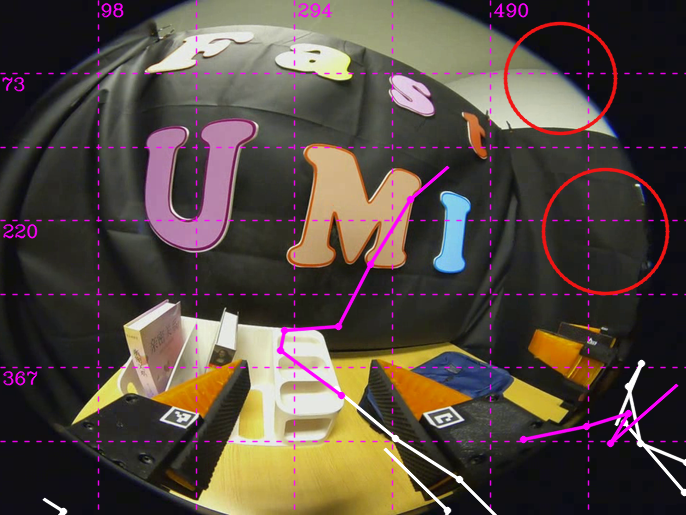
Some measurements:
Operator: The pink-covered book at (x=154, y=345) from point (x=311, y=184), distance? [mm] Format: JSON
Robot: {"answer_mm": 445}
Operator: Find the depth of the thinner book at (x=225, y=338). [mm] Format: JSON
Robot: {"answer_mm": 257}
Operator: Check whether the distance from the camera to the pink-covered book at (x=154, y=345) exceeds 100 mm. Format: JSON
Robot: {"answer": true}
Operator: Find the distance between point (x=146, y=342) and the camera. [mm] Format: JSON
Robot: {"answer_mm": 200}
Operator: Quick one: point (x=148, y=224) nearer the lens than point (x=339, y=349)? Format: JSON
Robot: {"answer": true}
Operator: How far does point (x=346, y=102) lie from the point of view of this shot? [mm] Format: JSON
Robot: {"answer_mm": 445}
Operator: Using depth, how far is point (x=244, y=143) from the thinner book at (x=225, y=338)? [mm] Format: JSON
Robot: {"answer_mm": 408}
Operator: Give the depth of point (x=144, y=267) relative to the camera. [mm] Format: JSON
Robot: {"answer_mm": 371}
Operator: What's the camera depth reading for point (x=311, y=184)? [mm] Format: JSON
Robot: {"answer_mm": 456}
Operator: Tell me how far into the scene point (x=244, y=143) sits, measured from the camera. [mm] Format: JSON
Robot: {"answer_mm": 377}
